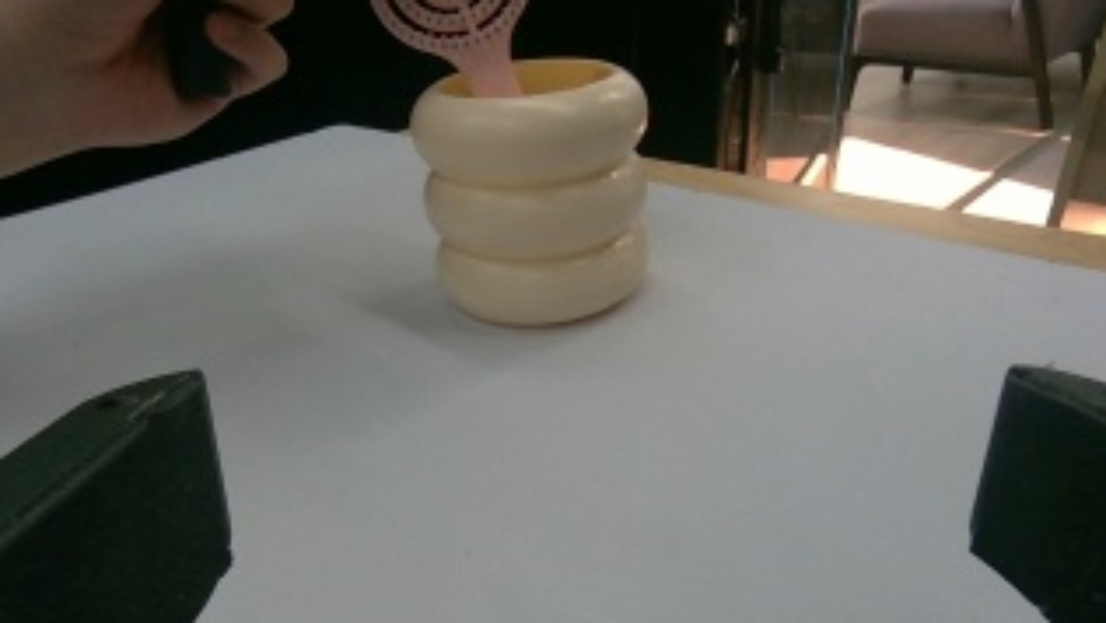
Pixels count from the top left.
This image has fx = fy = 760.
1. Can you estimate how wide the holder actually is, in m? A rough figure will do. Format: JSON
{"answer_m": 0.10}
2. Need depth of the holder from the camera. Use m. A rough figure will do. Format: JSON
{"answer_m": 0.31}
